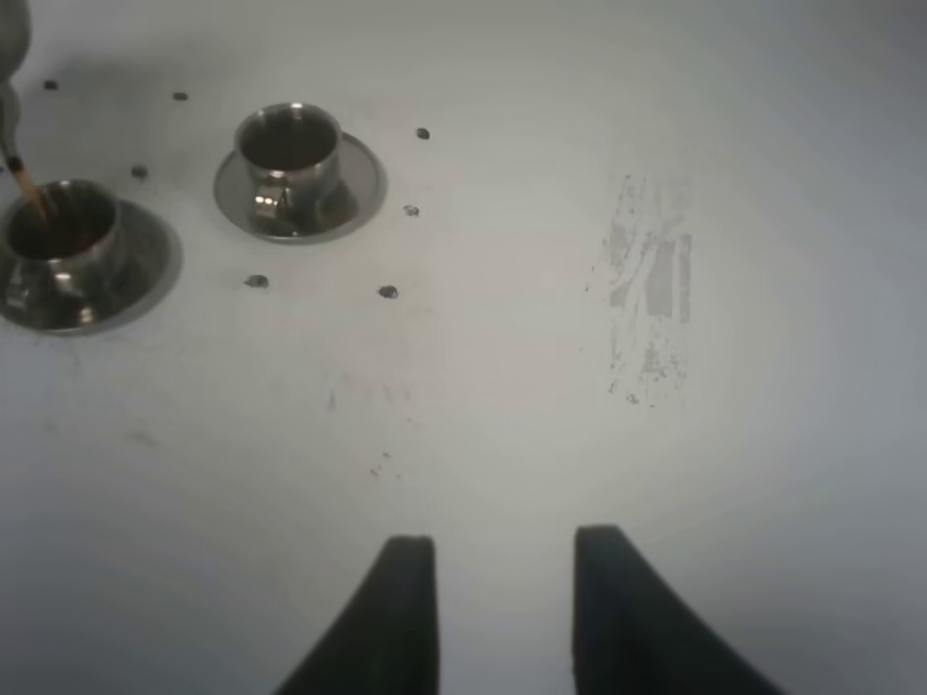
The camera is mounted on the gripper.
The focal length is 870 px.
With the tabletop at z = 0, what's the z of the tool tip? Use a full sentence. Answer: The tool tip's height over the tabletop is 0.232 m.
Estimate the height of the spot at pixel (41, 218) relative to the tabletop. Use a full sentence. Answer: Relative to the tabletop, the height of the spot at pixel (41, 218) is 0.034 m.
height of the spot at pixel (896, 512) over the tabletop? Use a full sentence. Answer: Relative to the tabletop, the height of the spot at pixel (896, 512) is 0.000 m.
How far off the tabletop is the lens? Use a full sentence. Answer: The camera is 0.347 m above the tabletop.
